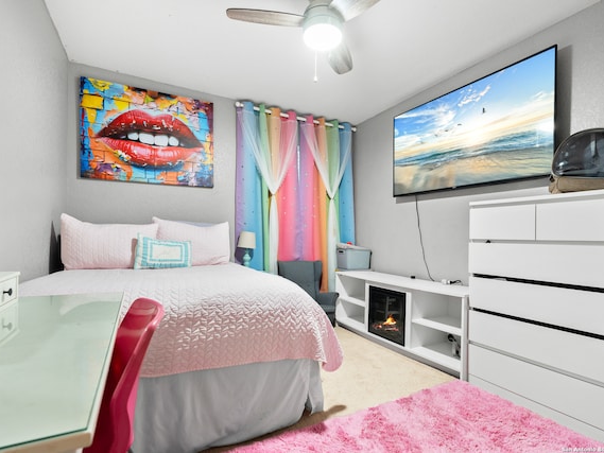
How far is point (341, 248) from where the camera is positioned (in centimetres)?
369

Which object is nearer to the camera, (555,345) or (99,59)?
(555,345)

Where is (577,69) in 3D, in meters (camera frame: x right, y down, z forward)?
(1.78, -1.01, 1.97)

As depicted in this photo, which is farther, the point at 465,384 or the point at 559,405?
the point at 465,384

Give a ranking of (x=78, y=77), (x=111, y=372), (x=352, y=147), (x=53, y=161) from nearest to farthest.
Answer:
(x=111, y=372) → (x=53, y=161) → (x=78, y=77) → (x=352, y=147)

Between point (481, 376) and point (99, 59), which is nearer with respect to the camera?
point (481, 376)

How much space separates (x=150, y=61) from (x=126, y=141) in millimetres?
750

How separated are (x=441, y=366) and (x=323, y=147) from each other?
264cm

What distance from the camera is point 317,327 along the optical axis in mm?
1686

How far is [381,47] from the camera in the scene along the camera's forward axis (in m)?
2.43

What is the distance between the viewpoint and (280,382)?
5.42 ft

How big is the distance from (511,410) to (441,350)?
0.79m

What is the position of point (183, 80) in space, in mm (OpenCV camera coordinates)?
(-1141, -1412, 3091)

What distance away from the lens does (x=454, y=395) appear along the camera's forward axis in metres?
1.92

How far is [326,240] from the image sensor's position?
387 centimetres

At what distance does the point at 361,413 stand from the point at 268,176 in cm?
249

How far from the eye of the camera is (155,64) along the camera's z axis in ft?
9.23

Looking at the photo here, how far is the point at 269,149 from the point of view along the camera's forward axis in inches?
140

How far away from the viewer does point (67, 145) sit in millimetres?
2825

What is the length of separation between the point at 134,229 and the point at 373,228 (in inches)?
98.2

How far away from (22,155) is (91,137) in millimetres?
1205

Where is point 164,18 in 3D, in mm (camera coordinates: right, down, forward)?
(-945, -1430, 2208)

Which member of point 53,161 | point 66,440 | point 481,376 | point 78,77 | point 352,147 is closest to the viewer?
point 66,440
